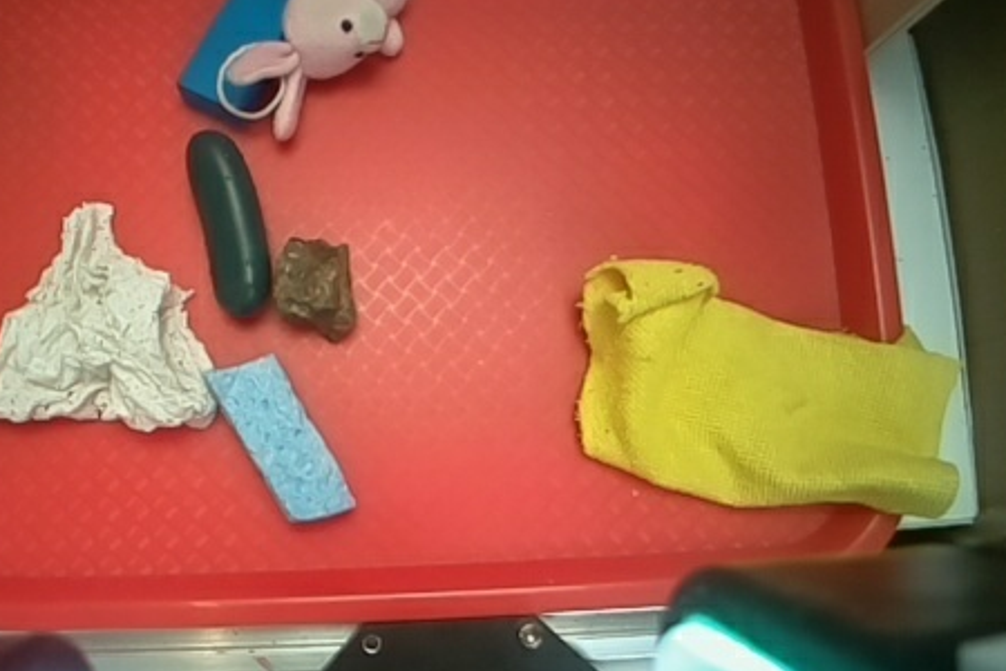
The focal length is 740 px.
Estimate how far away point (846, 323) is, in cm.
29.4
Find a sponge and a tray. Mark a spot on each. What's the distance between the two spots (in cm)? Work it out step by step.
Sponge: at (280, 439), depth ~ 27.7 cm
Tray: at (611, 542), depth ~ 28.7 cm
Gap in the image plane ~ 13.3 cm
Depth gap = 28.7 - 27.7 = 1.0 cm
Distance = sqrt(gap in the image plane**2 + depth gap**2) = sqrt(13.3**2 + 1.0**2) = 13.3 cm
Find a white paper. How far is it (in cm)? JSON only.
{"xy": [99, 334], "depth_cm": 27.5}
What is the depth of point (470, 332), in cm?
29.2
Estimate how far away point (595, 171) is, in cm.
29.9
